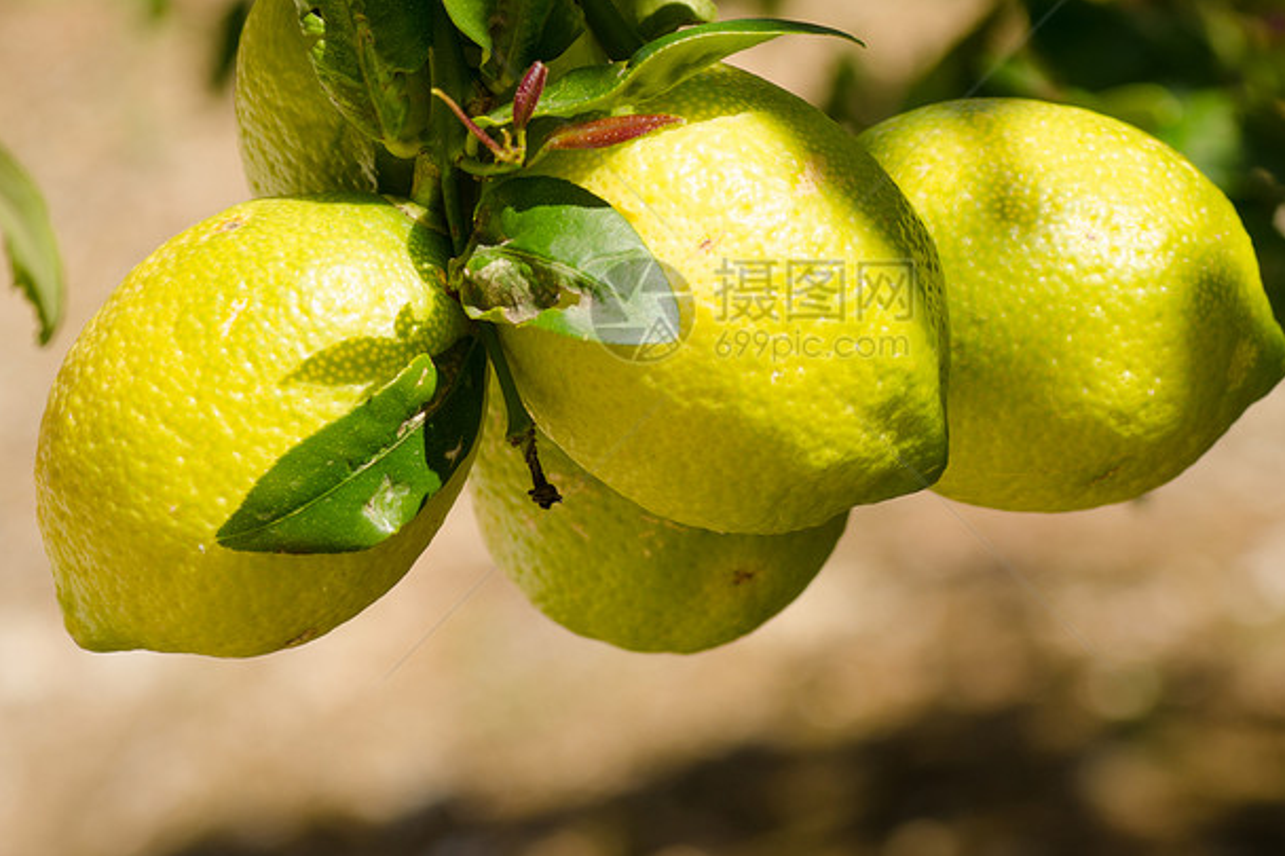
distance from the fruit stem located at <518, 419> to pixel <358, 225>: 4 cm
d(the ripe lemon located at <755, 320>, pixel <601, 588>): 6 cm
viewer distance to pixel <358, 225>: 33 cm
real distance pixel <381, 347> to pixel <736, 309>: 5 cm
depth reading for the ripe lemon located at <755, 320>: 32 cm
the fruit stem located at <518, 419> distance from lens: 33 cm
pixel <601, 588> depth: 36 cm
